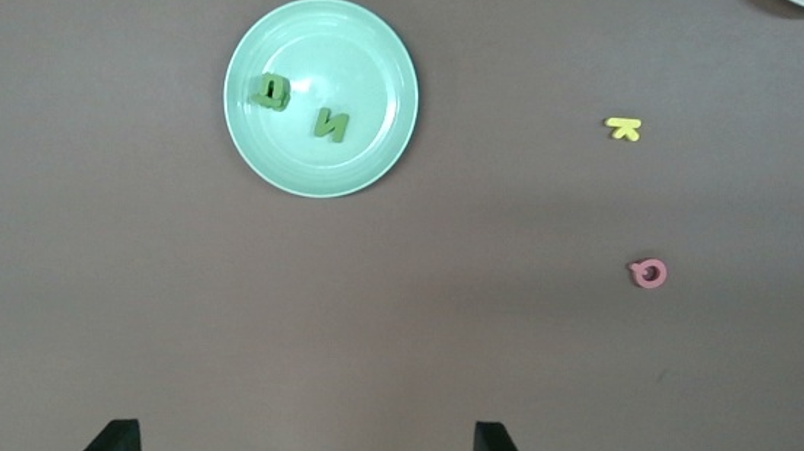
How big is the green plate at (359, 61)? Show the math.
Actual size: about 20.1 cm
Edges: (251, 168), (391, 28)
Apparent size = sqrt((391 - 251)^2 + (168 - 28)^2) = 198 px
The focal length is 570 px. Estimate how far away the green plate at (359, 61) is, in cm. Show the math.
Depth = focal length * actual size / apparent size = 570 * 20.1 / 198 = 57.9 cm
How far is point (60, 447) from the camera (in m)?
0.702
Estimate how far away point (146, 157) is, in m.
0.624
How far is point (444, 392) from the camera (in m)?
0.655
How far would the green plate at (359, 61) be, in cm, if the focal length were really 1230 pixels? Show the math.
Depth = focal length * actual size / apparent size = 1230 * 20.1 / 198 = 124.9 cm
